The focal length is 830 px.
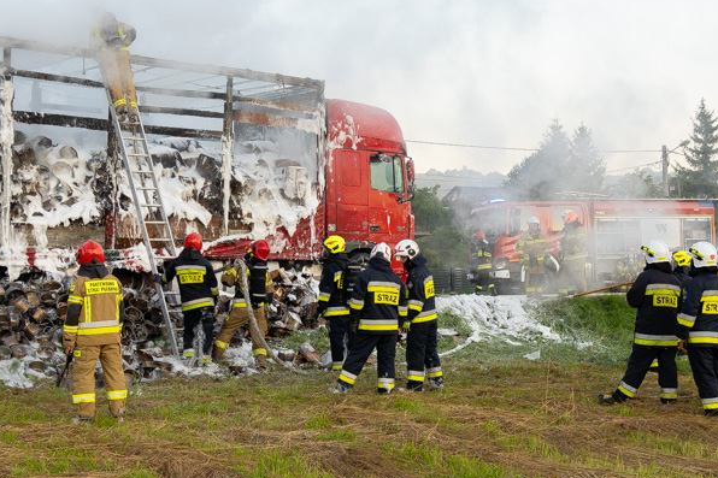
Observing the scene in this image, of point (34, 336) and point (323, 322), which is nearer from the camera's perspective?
point (34, 336)

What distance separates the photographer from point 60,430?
6778mm

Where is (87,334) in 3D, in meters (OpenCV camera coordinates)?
(-2.41, 0.85, 7.32)

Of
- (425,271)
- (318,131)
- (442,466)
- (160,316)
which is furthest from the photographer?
(318,131)

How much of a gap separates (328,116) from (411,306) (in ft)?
16.9

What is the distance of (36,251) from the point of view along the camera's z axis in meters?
10.6

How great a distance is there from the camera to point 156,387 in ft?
30.7

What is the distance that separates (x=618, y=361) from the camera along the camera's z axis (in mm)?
12195

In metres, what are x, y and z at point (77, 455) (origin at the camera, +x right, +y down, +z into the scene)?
(-2.02, 1.56, 5.90)

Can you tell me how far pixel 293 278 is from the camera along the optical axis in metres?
13.2

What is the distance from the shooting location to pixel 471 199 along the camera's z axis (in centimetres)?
3699

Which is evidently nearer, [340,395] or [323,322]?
[340,395]

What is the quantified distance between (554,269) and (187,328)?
9669 millimetres

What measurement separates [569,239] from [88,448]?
48.2 ft

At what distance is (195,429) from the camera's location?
690 centimetres

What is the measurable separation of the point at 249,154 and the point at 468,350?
4600 millimetres

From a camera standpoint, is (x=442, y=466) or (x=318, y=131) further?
(x=318, y=131)

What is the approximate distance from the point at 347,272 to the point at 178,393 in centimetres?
281

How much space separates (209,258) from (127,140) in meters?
2.06

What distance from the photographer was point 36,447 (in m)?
6.17

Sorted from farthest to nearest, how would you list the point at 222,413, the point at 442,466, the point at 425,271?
the point at 425,271 → the point at 222,413 → the point at 442,466

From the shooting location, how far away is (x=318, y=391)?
30.2 ft

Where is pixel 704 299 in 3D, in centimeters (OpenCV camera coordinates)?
(345, 60, 826)
